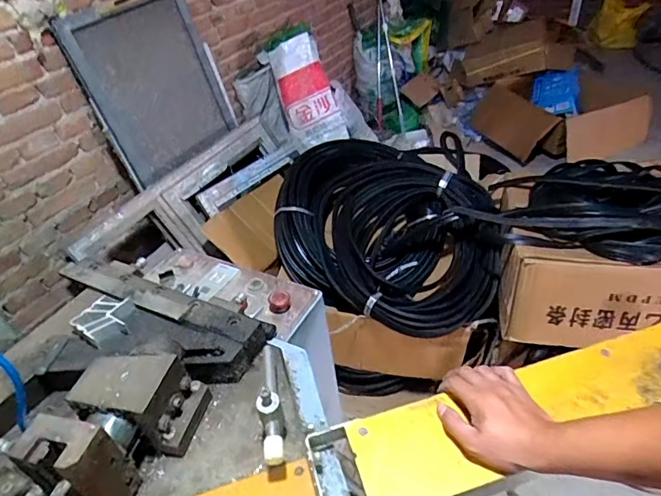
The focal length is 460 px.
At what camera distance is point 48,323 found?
76.1cm

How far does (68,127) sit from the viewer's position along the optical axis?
1.536 meters

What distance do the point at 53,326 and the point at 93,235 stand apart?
2.528ft

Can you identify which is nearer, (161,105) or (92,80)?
(92,80)

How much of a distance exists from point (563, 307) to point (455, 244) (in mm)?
448

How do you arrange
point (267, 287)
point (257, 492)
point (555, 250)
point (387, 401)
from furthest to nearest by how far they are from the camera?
point (387, 401)
point (555, 250)
point (267, 287)
point (257, 492)

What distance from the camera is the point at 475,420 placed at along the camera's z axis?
0.535 m

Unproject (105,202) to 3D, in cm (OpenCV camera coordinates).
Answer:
(-82.8, -16.7, 171.1)

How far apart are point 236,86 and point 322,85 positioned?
17.18 inches

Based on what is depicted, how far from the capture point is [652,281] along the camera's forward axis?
1071mm

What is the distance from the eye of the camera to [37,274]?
5.116 ft

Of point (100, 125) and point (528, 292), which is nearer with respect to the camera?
point (528, 292)

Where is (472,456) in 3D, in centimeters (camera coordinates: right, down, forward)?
(16.2, 23.7, 52.9)

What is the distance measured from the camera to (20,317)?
1540 mm

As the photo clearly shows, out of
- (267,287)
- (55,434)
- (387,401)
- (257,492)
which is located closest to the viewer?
(55,434)

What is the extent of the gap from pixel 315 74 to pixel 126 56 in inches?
31.39

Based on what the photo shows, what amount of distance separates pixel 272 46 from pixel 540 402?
6.752ft

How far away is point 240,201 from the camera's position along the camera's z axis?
1793 mm

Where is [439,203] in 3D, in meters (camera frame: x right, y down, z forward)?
(0.372, -0.152, 1.577)

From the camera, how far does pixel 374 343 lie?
1.535m

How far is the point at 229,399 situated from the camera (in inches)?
25.20

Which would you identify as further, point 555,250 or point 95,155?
point 95,155

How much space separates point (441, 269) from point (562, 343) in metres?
0.428
